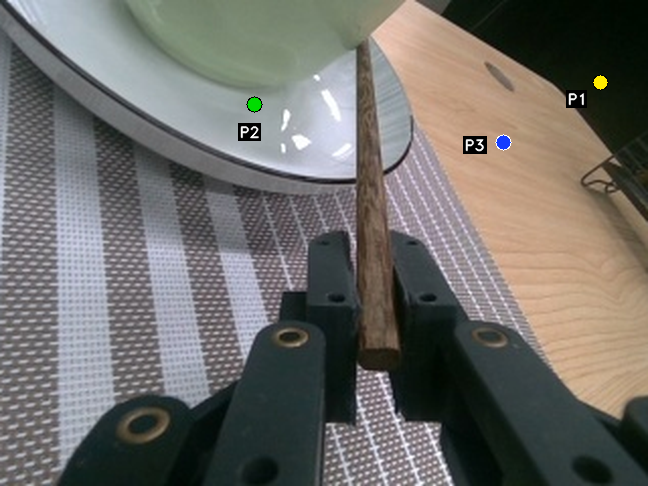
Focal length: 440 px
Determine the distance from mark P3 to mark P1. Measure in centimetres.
131.1 cm
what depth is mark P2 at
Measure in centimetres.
18.2 cm
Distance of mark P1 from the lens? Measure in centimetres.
138.8 cm
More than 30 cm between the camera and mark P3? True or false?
True
